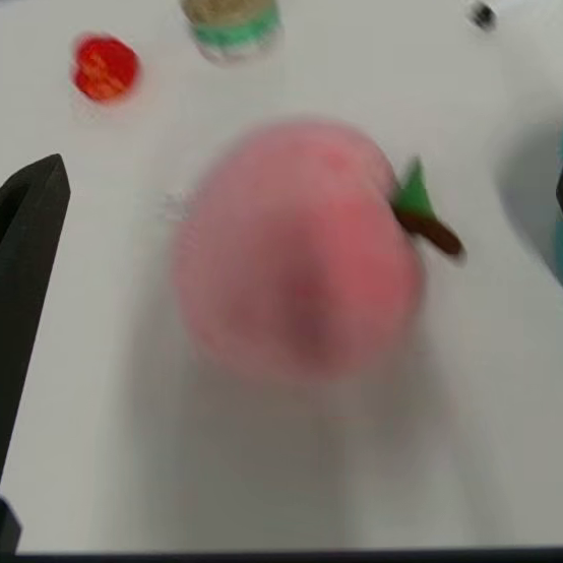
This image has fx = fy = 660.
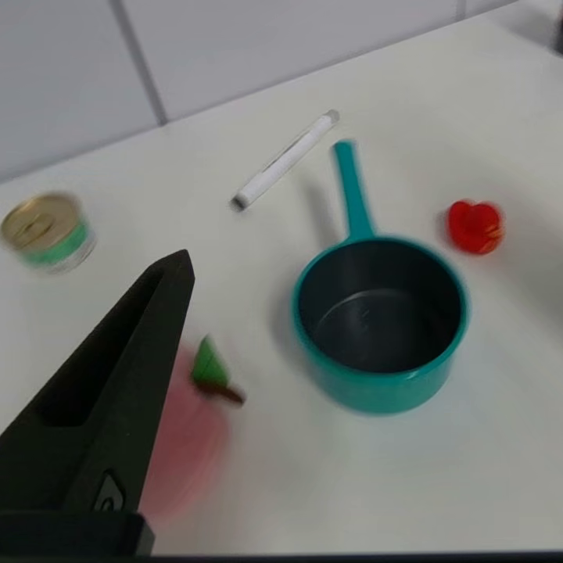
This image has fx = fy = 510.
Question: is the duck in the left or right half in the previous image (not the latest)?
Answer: left

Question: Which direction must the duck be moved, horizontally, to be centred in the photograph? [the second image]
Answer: left

